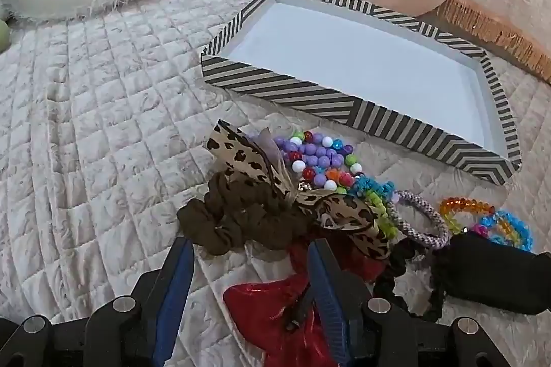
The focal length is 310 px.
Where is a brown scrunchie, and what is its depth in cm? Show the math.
Position in the image: (240, 210)
Edge pixels: (215, 255), (270, 186)
Span in the image = sqrt((270 - 215)^2 + (255 - 186)^2) = 88 px
Real span: about 5.6 cm
Distance from the camera = focal length * real span / span in the image = 310 * 5.6 / 88 = 19.7 cm
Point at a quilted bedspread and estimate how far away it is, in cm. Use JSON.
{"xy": [35, 190], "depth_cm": 22.3}
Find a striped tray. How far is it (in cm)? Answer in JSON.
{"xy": [481, 110], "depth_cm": 30.4}
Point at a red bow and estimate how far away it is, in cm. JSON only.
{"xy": [299, 361], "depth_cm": 14.6}
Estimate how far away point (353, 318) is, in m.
0.074
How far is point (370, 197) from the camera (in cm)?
20.8
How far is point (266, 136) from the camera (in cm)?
22.3
